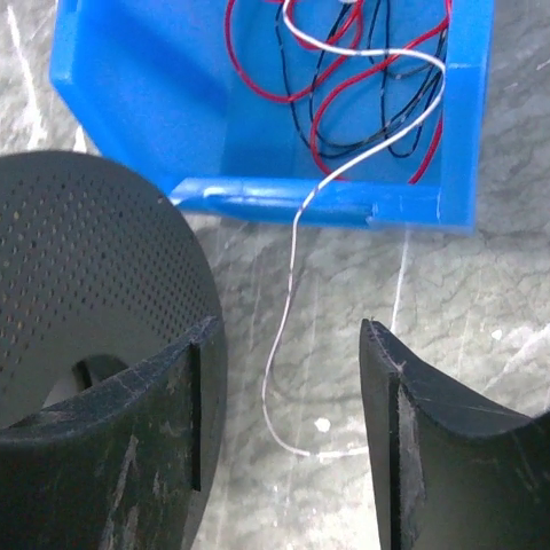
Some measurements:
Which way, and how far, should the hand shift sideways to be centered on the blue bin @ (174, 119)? Left 2.3 in
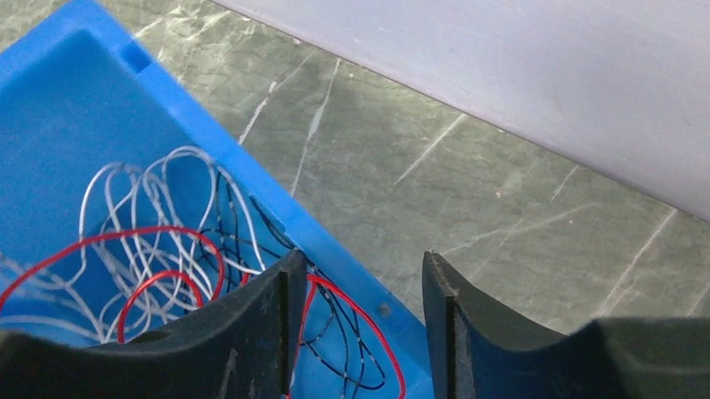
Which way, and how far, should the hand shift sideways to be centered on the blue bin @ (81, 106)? Left 4.7 in
